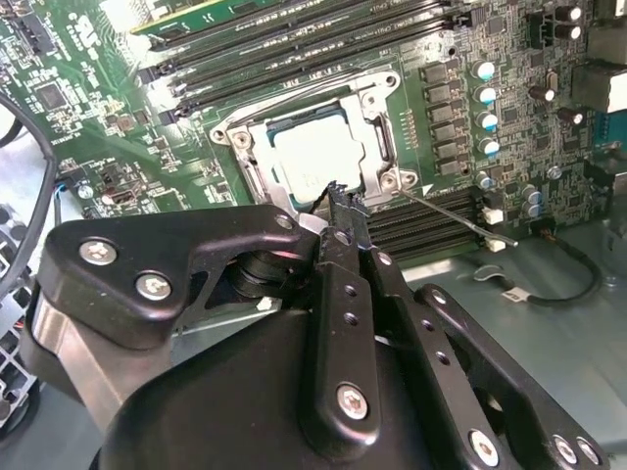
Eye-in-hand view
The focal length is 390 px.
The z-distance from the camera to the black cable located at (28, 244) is 18.5 cm.
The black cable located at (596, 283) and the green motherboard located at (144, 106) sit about 25.1 cm from each other.
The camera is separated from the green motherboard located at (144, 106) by 20.1 cm.
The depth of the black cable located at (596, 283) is 19.8 cm.
